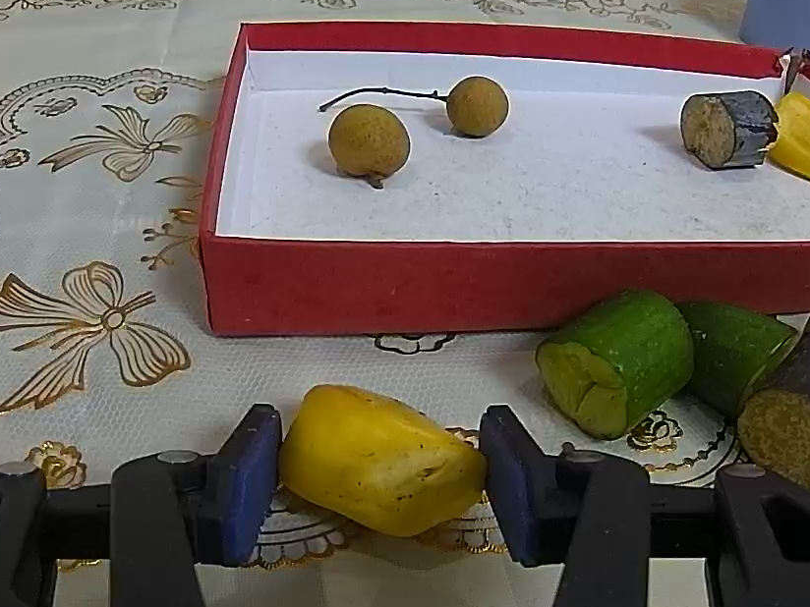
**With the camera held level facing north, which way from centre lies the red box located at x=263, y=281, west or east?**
west

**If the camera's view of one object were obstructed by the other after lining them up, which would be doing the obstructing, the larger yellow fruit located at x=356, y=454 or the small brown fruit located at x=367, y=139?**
the larger yellow fruit

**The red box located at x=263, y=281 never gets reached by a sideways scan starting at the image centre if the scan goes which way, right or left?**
right

